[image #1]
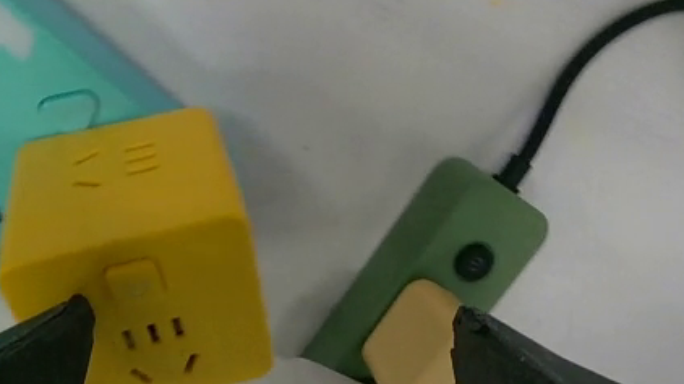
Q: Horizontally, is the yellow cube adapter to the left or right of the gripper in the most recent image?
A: left
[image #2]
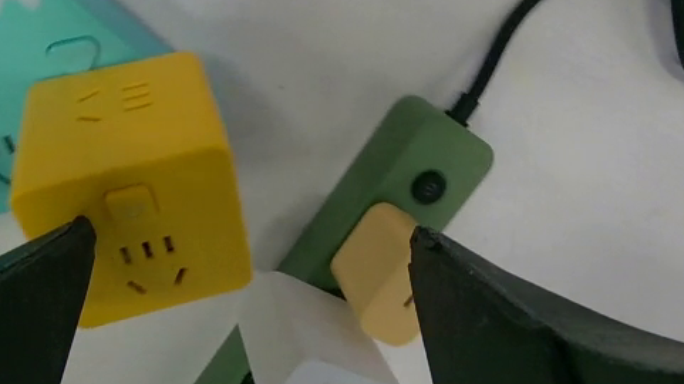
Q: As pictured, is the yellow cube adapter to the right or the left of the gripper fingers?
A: left
